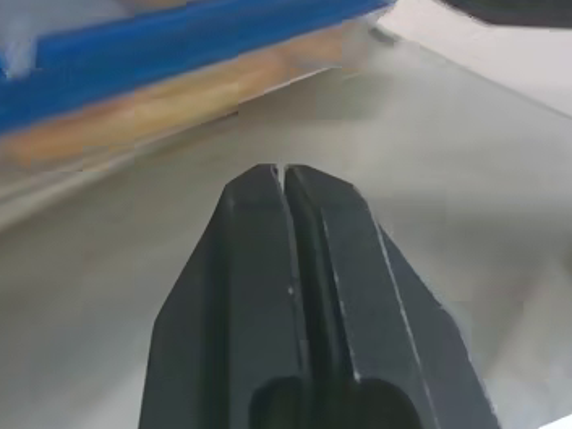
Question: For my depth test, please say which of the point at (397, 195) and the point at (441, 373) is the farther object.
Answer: Of the point at (397, 195) and the point at (441, 373), the one sitting further away is the point at (397, 195).

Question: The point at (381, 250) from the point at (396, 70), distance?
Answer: A string stretched from the point at (381, 250) to the point at (396, 70) would measure 9.9 inches.

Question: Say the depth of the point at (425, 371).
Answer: The point at (425, 371) lies at roughly 2.5 inches from the camera.

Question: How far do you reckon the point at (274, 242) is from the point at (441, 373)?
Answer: Straight-line distance, the point at (274, 242) to the point at (441, 373): 0.9 inches.

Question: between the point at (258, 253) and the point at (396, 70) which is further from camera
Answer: Of the point at (258, 253) and the point at (396, 70), the camera is farther from the point at (396, 70).

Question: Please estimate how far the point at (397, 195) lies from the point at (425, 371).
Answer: The actual distance between the point at (397, 195) and the point at (425, 371) is close to 6.8 inches.

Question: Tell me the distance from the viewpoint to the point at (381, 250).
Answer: The z-distance from the camera to the point at (381, 250) is 2.9 inches.

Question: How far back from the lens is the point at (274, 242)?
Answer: The point at (274, 242) sits 2.9 inches from the camera.

